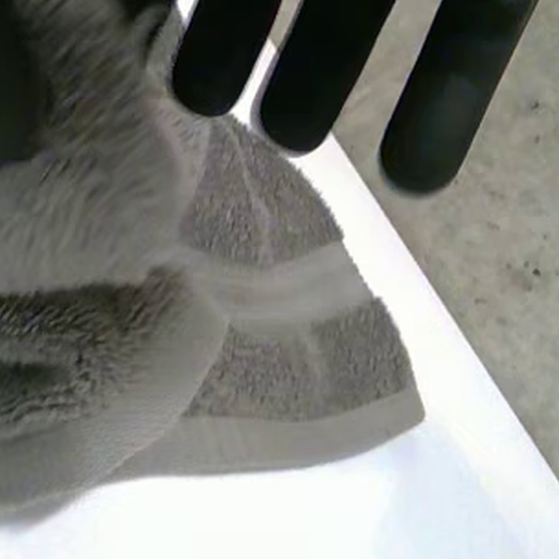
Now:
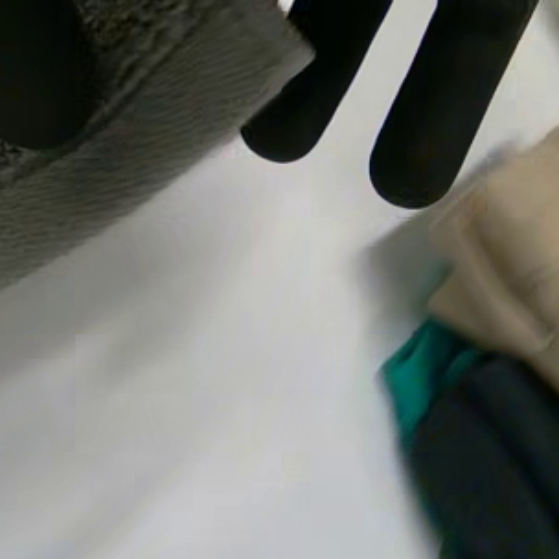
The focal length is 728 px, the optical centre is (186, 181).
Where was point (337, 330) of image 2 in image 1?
out of view
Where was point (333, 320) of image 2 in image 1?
out of view
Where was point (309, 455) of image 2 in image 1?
out of view
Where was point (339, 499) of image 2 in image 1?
out of view
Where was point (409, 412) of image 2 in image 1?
out of view
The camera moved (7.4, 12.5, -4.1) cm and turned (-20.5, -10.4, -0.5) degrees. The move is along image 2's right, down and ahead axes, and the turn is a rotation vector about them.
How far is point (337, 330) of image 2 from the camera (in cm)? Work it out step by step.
Same point in image 1: out of view, so can't triangulate
Estimated depth ~ 29.3 cm
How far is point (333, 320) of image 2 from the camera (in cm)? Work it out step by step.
Same point in image 1: out of view, so can't triangulate
Estimated depth ~ 29.3 cm
